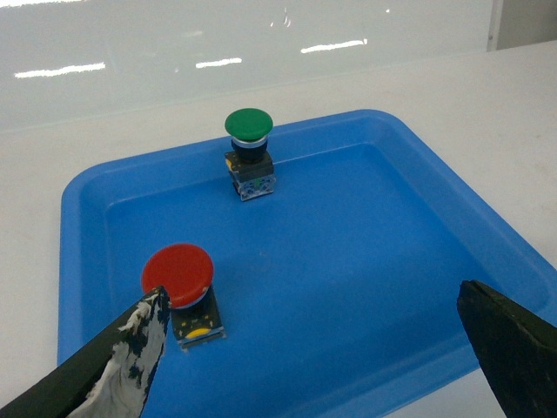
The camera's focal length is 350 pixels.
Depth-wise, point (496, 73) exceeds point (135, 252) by 23.7 centimeters.
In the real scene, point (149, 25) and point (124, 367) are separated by 43.5 centimeters, point to point.
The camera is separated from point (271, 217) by 31.1 centimeters.
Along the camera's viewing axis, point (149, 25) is 40.4 centimeters out.
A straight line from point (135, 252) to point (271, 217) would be 11.7 centimeters long.
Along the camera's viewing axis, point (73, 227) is 26.0 centimeters out.
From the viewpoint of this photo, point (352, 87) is 47.6 centimeters away.
